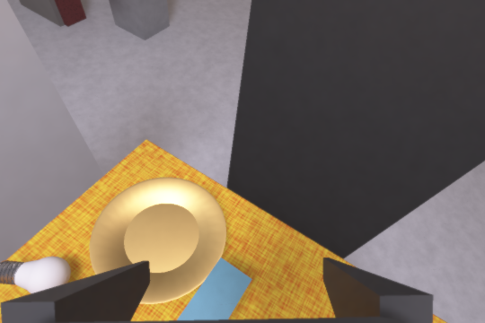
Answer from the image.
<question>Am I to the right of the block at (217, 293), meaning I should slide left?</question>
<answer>yes</answer>
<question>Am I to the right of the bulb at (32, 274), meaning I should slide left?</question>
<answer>yes</answer>
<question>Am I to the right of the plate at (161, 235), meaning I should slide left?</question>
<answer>yes</answer>
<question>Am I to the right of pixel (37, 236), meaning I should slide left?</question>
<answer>yes</answer>
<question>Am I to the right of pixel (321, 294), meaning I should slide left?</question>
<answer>no</answer>
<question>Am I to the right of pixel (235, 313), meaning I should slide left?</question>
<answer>yes</answer>
